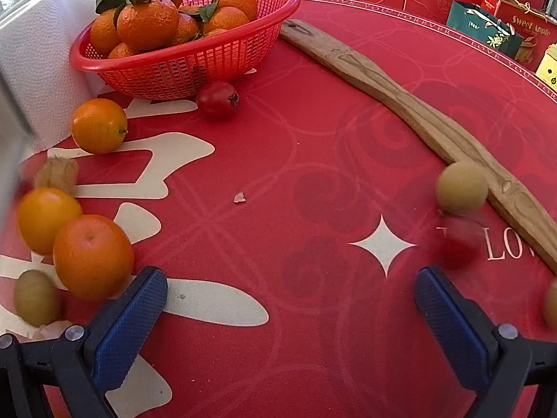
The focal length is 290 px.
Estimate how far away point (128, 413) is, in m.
0.077
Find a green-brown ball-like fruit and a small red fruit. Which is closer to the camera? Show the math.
Green-brown ball-like fruit: pixel (461, 188), depth ~ 11.4 cm
Small red fruit: pixel (217, 99), depth ~ 15.7 cm
Depths: 11.4 < 15.7
Answer: green-brown ball-like fruit
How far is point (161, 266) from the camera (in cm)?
11.7
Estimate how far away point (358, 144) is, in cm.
15.8
